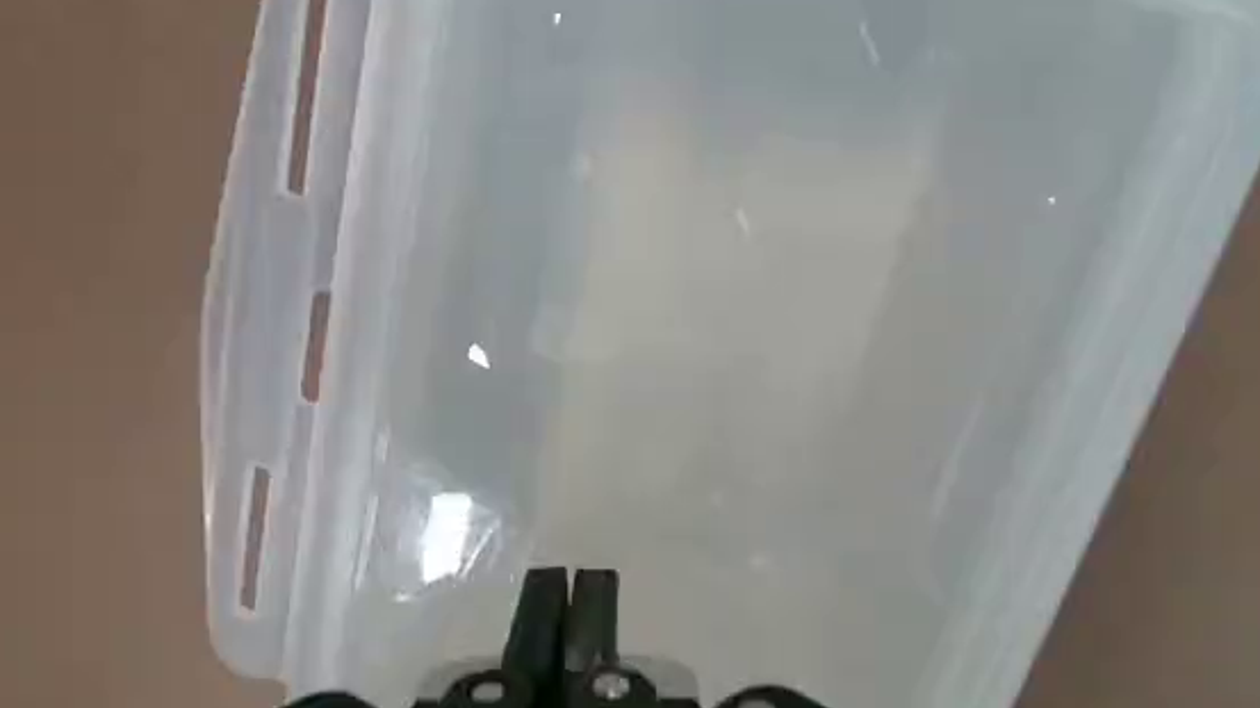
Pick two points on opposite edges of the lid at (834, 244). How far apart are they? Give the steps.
Real span ≈ 28.4 cm
Opposite edges: (230, 173), (1200, 288)
Span in pixels = √((1200 - 230)² + (288 - 173)²) = 977 px
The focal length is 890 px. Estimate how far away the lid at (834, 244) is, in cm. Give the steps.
Distance from the camera = focal length × real span / span in pixels = 890 × 28.4 / 977 = 25.9 cm
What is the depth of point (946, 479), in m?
0.268
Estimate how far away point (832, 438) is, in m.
0.265
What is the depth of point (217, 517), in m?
0.310
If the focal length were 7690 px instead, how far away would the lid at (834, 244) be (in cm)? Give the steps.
Distance from the camera = focal length × real span / span in pixels = 7690 × 28.4 / 977 = 223.5 cm
